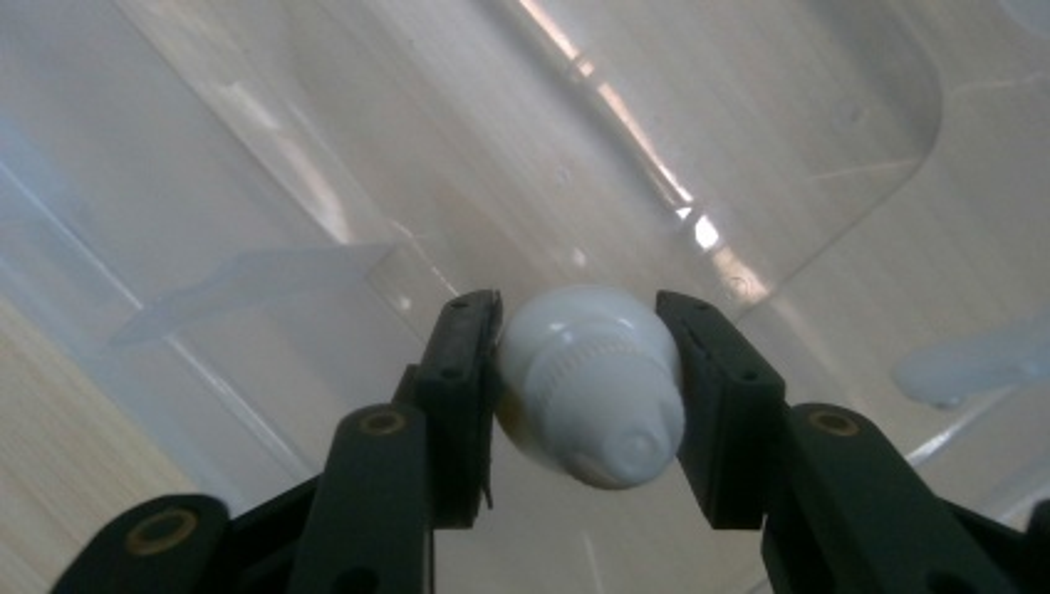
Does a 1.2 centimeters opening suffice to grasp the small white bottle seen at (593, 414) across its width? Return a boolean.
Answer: False
